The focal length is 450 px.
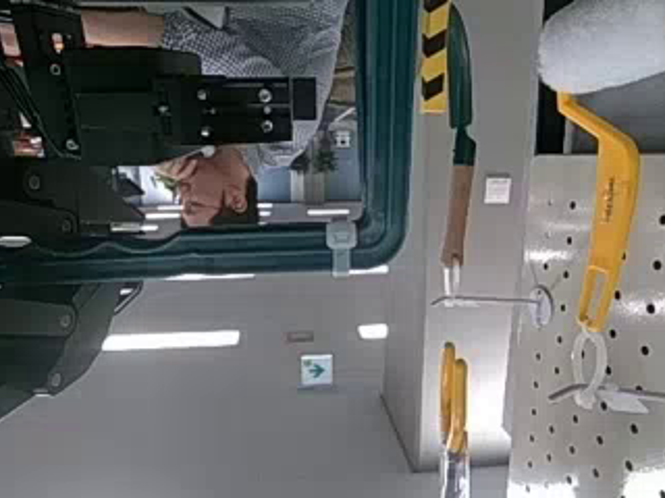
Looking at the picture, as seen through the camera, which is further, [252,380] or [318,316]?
[318,316]

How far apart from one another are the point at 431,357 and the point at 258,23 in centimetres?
169.4

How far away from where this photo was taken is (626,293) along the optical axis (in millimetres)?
311

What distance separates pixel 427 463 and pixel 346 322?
125.6 cm

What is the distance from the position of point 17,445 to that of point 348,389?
1955 mm

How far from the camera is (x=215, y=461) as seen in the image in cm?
245.2

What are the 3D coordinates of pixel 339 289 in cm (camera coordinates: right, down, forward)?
(5.8, 33.3, 369.0)

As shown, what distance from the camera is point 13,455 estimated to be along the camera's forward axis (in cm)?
244.6

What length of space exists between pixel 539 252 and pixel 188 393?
2830 mm

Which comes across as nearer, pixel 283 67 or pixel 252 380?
pixel 283 67

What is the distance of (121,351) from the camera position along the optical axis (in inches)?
122.62

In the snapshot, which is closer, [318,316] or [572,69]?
[572,69]

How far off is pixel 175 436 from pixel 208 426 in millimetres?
193

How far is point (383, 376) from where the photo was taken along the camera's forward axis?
3.021 metres

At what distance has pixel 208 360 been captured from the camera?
3.088 metres

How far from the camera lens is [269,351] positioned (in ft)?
10.389

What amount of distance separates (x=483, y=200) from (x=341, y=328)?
5.495 feet

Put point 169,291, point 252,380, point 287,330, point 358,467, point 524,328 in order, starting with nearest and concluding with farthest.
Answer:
point 524,328 → point 358,467 → point 252,380 → point 287,330 → point 169,291

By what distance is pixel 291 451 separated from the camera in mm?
2531

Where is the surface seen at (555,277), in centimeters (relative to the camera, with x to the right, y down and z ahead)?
(19.2, 2.4, 39.0)

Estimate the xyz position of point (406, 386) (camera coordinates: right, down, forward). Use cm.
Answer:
(41.0, 77.2, 250.8)

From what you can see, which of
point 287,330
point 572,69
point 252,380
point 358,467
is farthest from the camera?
point 287,330

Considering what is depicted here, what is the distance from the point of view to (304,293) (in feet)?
11.987
